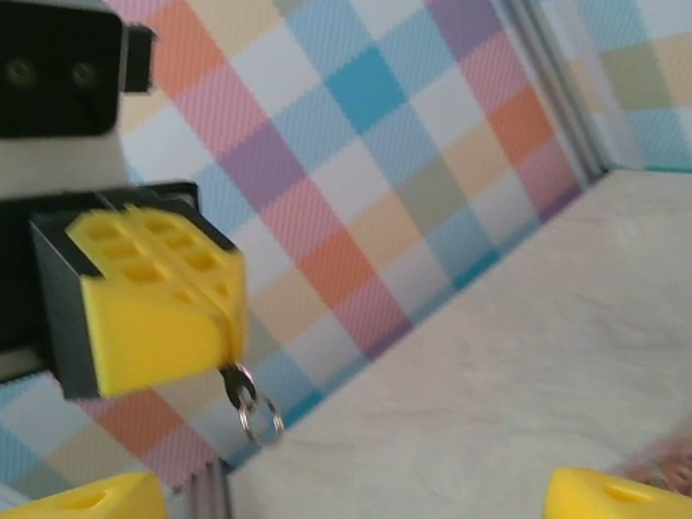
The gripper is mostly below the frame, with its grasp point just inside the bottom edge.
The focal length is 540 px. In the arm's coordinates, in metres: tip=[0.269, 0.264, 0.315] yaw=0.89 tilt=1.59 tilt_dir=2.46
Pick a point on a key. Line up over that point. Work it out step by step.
Key: pixel (239, 385)
Going straight down, the gripper lands: below the picture
Offset right in the picture ≈ -0.033 m
Offset up in the picture ≈ 0.053 m
Picture right, in the arm's axes = (cos(yaw), sin(yaw)) = (cos(0.89), sin(0.89)) = (0.629, 0.777)
Picture up, in the arm's axes = (-sin(yaw), cos(yaw)) = (-0.777, 0.629)
Move = offset right × picture right + offset up × picture up = -0.033 × (0.629, 0.777) + 0.053 × (-0.777, 0.629) = (-0.062, 0.008) m
New position = tip + move = (0.269, 0.264) + (-0.062, 0.008) = (0.207, 0.272) m
Distance to move = √((-0.062)² + 0.008²) = 0.063 m
Lined up already (within 0.02 m)? 0.063 ≥ 0.02, so no
